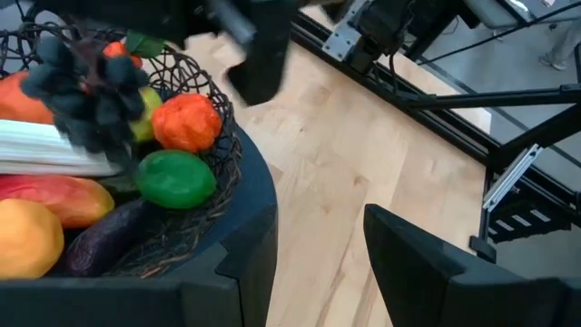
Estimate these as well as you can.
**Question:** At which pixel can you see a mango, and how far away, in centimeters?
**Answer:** <54, 196>, 29 centimetres

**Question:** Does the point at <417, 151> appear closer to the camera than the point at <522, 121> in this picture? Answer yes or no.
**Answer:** Yes

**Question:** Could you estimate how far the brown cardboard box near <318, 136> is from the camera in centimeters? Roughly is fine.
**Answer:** This photo doesn't show any brown cardboard box.

